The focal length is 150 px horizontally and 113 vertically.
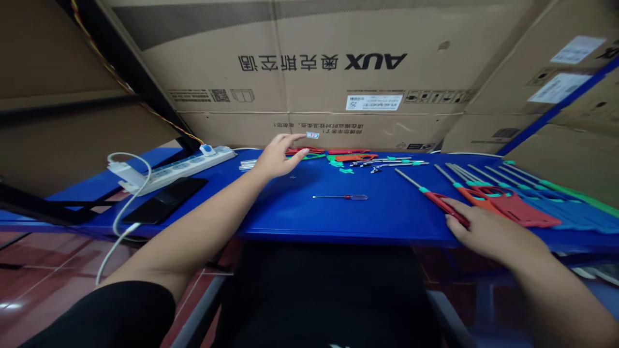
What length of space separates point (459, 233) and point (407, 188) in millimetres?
150

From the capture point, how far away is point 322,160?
0.504 metres

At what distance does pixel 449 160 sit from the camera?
51.9 cm

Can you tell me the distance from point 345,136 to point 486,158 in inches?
19.40

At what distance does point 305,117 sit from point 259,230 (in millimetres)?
425

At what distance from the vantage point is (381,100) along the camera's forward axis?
41.8cm

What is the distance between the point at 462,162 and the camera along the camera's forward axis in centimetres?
50.3

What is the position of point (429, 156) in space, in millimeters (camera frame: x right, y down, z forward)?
(401, -82, 544)

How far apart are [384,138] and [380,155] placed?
0.077 metres

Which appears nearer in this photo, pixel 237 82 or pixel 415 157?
pixel 237 82

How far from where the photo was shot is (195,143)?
0.577m

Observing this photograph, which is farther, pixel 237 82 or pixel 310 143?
pixel 310 143

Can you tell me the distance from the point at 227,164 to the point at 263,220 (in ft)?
1.062

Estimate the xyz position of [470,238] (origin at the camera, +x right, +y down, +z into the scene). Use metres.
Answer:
(0.252, 0.138, 0.253)

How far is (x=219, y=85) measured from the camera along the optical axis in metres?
0.410

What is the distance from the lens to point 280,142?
0.329 metres

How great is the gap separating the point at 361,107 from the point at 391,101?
0.080 m

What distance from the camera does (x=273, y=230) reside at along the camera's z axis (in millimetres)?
331

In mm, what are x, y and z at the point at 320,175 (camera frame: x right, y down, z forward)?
(15, 6, 436)

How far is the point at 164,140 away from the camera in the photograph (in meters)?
0.471
